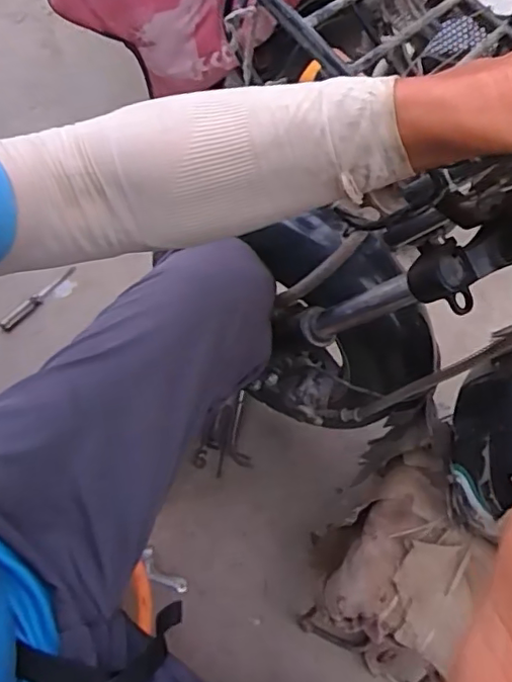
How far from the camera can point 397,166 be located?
11.53 inches

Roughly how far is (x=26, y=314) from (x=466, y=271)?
2.792 feet

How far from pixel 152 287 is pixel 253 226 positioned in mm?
225

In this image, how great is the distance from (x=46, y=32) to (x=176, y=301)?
4.267 ft

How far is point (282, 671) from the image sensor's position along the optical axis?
31.25 inches

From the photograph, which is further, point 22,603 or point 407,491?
point 407,491

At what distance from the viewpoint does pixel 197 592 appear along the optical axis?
0.852 metres

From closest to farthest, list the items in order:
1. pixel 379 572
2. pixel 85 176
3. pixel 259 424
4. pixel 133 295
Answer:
1. pixel 85 176
2. pixel 133 295
3. pixel 379 572
4. pixel 259 424

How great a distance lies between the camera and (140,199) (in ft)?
1.082

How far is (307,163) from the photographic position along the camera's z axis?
0.980 feet

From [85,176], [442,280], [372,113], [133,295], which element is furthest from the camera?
[133,295]

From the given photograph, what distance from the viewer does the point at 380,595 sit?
63.9 cm

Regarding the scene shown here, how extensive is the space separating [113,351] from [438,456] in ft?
1.393

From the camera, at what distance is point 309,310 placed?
1.903ft

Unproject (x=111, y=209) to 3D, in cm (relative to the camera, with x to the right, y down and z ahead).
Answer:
(-8.6, -7.8, 33.7)

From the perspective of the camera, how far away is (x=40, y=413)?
1.720 ft

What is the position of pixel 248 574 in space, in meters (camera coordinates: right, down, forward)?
(-0.012, 0.357, 0.872)

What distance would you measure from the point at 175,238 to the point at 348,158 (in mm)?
119

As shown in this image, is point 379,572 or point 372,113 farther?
point 379,572

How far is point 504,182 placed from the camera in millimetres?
392

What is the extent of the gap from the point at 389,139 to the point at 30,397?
405 mm

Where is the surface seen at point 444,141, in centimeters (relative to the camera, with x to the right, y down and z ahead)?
(9.1, -9.7, 27.1)

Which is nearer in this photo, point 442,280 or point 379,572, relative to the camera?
point 442,280
